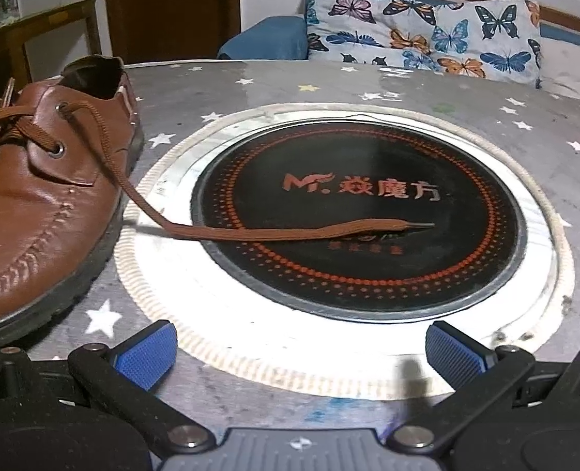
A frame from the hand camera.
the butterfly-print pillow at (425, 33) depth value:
59.3 inches.
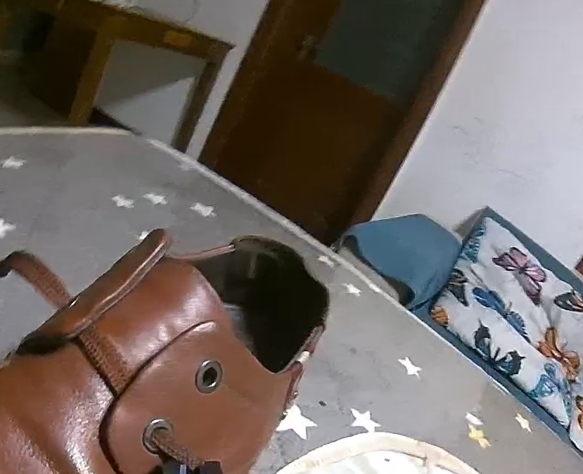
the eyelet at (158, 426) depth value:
5.9 inches.
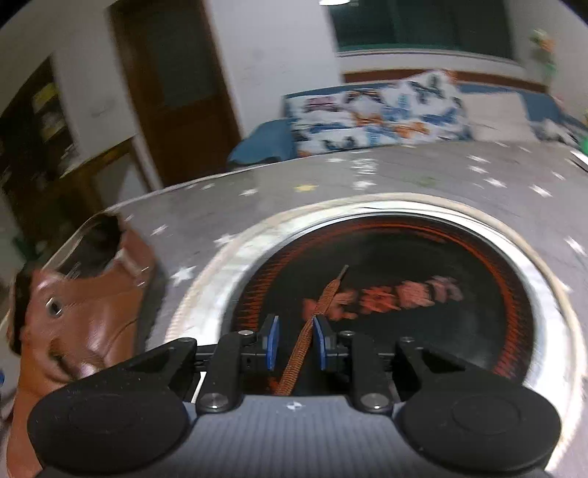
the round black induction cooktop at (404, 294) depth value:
7.1 inches.
